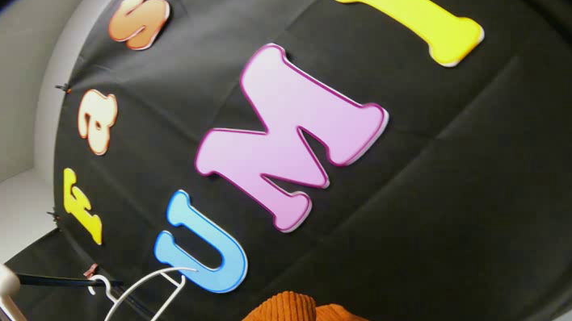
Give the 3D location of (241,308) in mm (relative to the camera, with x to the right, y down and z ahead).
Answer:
(-133, 475, 621)

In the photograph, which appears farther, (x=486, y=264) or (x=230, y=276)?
(x=230, y=276)

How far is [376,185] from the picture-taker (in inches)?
18.11

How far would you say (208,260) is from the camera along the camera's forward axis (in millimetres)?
623

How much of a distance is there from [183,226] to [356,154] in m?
0.48

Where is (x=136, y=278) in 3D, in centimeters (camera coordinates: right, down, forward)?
(-59.4, 48.3, 78.1)

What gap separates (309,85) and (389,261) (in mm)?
439

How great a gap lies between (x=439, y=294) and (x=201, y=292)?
26.67 inches

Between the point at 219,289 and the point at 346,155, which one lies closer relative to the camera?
the point at 346,155

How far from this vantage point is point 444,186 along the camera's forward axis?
420 mm

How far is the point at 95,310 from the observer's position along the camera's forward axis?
73.2 cm

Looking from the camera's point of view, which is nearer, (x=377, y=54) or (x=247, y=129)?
(x=377, y=54)

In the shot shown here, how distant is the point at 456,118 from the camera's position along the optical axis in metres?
0.39

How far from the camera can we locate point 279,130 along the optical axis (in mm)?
491

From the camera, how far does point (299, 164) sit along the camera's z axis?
49.2cm

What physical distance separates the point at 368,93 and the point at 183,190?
1.584ft

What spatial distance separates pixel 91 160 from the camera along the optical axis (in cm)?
71.6
